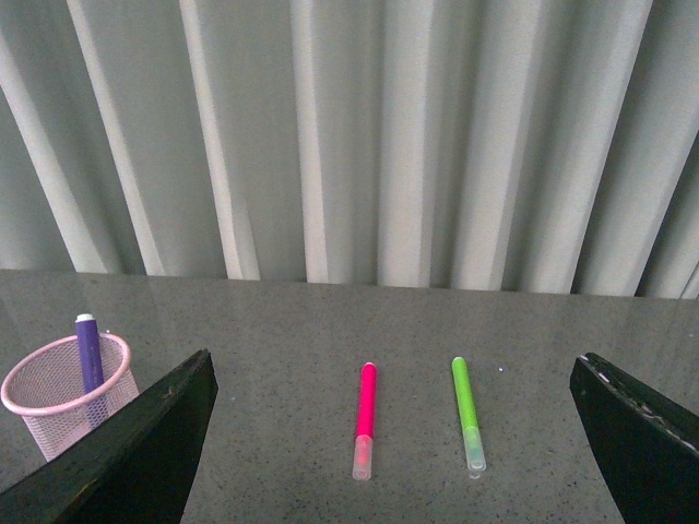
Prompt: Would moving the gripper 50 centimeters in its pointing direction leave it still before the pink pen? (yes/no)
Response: No.

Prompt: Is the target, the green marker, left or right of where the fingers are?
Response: right

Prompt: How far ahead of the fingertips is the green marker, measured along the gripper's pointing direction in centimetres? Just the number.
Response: 21.8

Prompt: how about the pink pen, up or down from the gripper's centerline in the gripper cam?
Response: down

